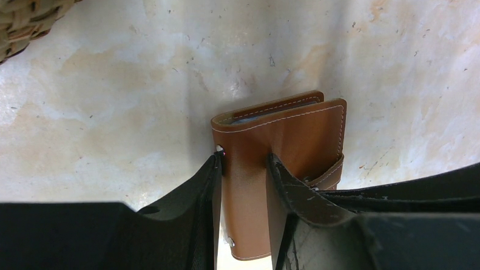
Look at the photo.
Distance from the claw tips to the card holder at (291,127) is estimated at 1.3 inches.
